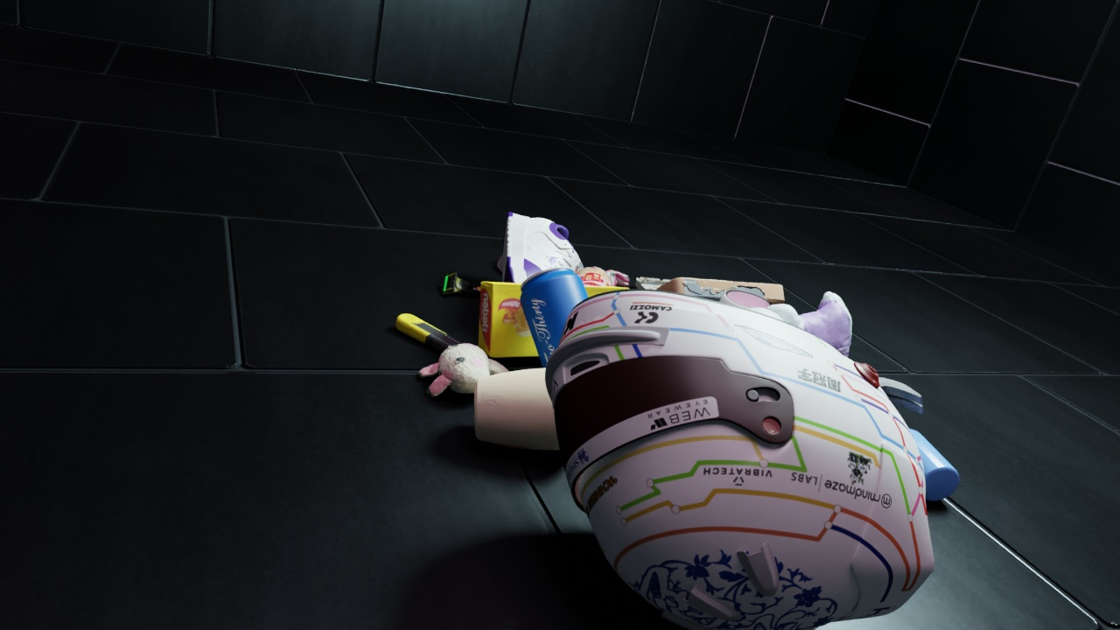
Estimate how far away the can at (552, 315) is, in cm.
94.6
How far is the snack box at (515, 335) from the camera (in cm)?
103.6
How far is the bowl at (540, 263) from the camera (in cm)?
131.9
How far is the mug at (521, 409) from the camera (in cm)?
84.0
